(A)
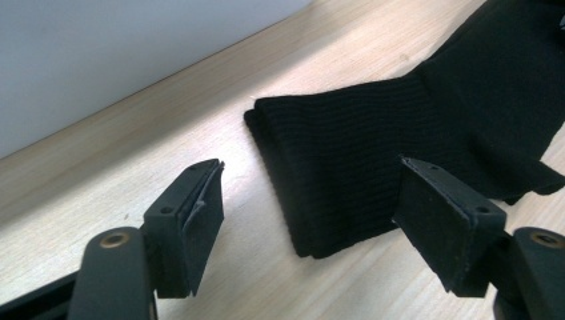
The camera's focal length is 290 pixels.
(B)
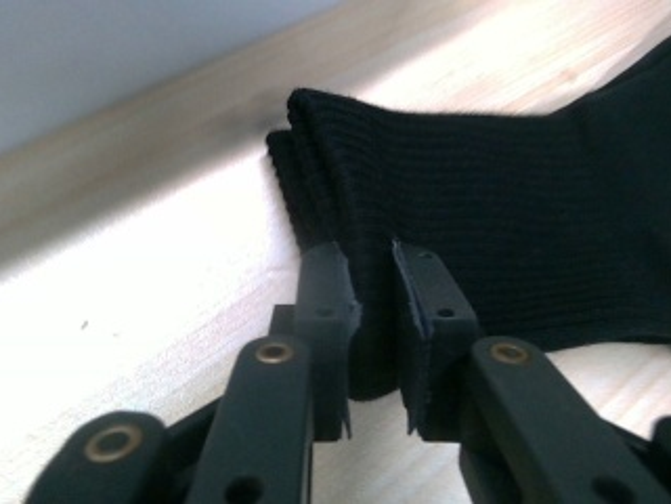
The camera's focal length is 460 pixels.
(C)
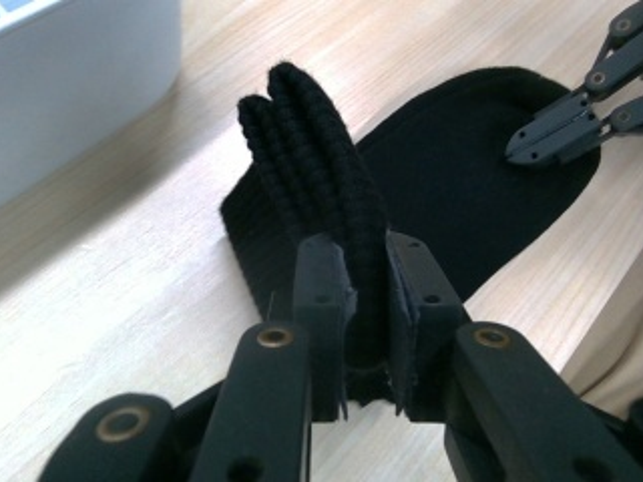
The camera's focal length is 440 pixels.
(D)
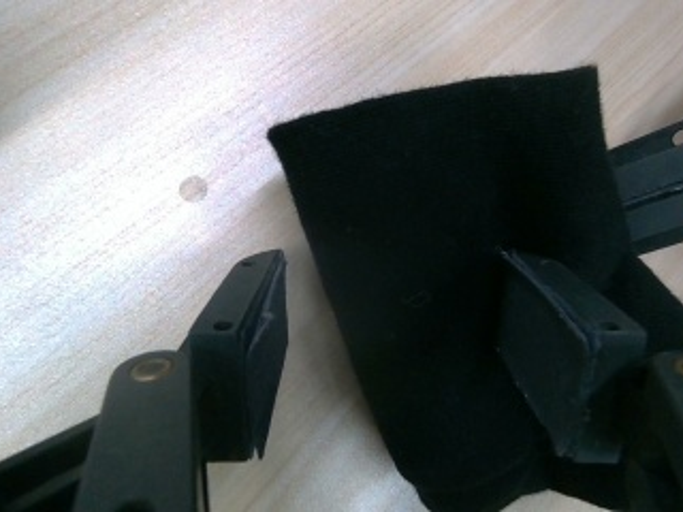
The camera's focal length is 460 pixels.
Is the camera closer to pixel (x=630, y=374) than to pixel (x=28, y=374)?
Yes.

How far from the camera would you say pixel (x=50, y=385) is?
3.8 inches or so.

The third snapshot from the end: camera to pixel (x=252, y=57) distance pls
Around 5.4 inches.

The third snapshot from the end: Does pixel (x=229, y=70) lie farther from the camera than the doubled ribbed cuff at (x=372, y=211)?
Yes.

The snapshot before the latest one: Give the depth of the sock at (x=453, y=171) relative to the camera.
About 8.2 inches.

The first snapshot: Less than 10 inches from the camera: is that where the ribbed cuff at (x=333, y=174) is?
Yes.

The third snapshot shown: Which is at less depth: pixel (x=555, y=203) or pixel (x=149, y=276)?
Pixel (x=149, y=276).

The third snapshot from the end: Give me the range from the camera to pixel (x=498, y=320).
I'd say 4.2 inches.

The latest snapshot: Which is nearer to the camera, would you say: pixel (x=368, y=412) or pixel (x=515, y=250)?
Pixel (x=515, y=250) sits closer.

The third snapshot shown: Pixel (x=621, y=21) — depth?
Maybe 7.3 inches.

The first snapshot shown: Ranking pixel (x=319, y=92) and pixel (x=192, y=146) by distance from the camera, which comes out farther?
Looks like pixel (x=319, y=92).

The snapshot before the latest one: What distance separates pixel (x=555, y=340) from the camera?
Roughly 8.1 inches from the viewpoint.

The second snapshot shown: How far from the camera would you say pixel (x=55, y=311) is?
Maybe 4.2 inches.

